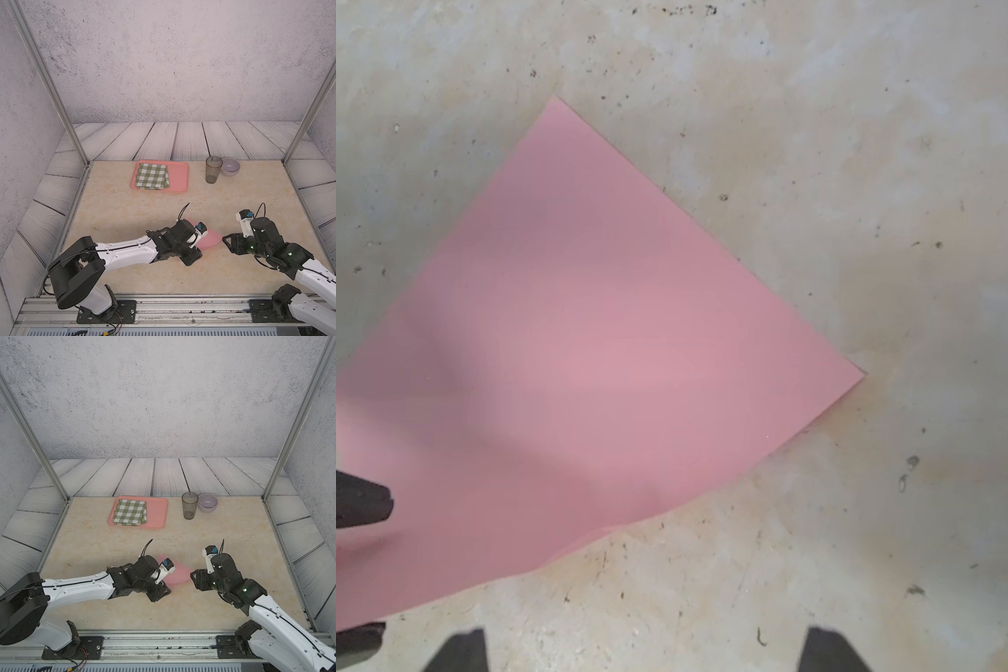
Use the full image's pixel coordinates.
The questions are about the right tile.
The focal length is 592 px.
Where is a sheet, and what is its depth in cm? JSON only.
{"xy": [593, 351], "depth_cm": 24.6}
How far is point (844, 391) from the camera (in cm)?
20.3
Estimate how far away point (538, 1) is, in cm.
30.4
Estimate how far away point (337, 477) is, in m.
0.18
